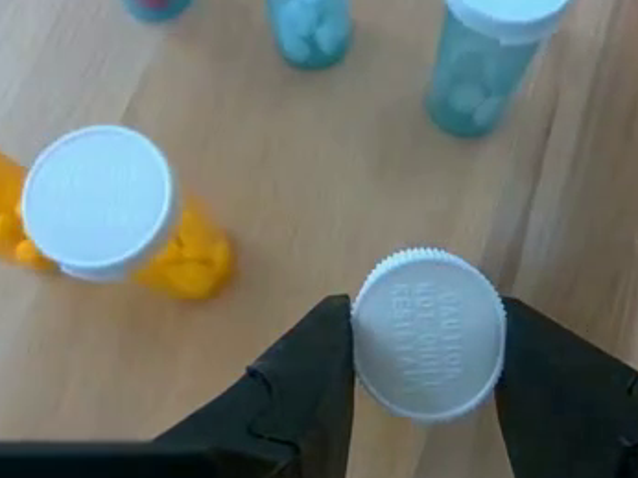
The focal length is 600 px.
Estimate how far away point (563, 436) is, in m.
0.075
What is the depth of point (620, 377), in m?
0.074
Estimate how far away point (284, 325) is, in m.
0.155
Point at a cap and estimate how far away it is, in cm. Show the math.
Location: (430, 310)
Edge pixels: (429, 250), (429, 421)
Size in pixels = 421 − 250 = 171 px
Actual size ≈ 2.7 cm
Distance from the camera = focal length × actual size ÷ size in pixels = 600 × 2.7 ÷ 171 = 9.5 cm
